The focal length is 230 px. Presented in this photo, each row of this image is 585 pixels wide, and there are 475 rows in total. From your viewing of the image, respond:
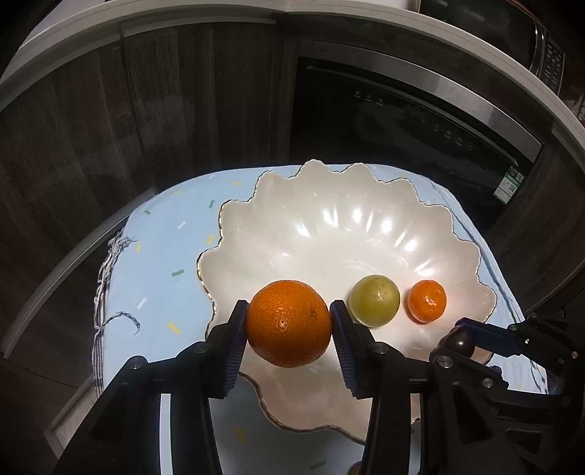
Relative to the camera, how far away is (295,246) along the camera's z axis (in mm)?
247

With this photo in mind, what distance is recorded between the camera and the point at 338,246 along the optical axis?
0.846 feet

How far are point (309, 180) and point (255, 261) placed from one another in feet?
0.370

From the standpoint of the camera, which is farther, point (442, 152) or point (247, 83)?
point (247, 83)

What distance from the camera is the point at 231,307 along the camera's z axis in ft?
0.551

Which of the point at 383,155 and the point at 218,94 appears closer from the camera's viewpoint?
the point at 218,94

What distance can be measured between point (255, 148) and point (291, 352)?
0.583 metres

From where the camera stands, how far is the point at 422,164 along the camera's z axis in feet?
1.361

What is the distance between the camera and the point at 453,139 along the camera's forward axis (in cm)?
32.5

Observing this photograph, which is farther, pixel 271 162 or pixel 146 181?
pixel 271 162

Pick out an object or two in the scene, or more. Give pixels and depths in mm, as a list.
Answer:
- pale blue cloth (165, 249): 239 mm
- white scalloped bowl (329, 219): 264 mm

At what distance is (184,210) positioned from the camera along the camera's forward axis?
11.03 inches

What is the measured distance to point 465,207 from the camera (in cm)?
39.8

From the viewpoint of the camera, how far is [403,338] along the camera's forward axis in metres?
0.194

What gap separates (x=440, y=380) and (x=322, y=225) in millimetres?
221

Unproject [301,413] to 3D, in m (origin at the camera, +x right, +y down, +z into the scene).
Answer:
(0.008, 0.102, 0.115)

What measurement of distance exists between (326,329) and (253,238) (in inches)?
5.40

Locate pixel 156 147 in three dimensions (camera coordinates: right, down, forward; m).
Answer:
(-0.248, -0.193, 0.335)
